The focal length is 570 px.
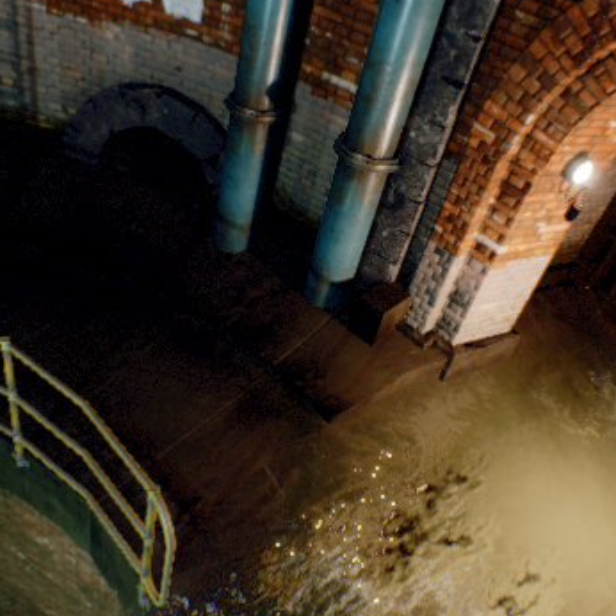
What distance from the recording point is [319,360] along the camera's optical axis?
18.8ft

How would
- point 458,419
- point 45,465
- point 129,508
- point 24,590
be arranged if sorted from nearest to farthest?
point 129,508, point 45,465, point 458,419, point 24,590

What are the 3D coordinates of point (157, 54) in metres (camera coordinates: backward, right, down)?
(-6.03, -1.61, -2.77)

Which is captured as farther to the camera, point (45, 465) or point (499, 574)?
point (499, 574)

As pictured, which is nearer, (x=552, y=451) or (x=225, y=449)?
(x=225, y=449)

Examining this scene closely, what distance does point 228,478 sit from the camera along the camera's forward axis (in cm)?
474

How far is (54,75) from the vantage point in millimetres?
6410

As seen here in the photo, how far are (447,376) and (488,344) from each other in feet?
1.84

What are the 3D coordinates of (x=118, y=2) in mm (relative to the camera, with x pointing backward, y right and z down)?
(-5789, -1968, -3208)

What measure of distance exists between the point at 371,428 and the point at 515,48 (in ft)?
11.6

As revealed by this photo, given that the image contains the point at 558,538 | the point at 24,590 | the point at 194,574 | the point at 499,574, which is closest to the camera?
the point at 194,574

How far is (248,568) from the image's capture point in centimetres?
437

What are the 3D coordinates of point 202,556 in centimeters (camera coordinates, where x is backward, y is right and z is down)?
(-432, -74, 176)

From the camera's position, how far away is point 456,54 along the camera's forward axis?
445 centimetres

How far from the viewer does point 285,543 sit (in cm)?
460

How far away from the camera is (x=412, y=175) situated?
520cm

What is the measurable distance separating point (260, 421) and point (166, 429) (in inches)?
31.9

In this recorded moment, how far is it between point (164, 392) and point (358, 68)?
11.5 feet

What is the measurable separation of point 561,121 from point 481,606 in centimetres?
384

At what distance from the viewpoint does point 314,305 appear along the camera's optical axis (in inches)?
242

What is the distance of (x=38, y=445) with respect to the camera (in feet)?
15.2

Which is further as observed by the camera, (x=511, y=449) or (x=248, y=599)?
(x=511, y=449)

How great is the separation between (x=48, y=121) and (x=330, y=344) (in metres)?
4.31
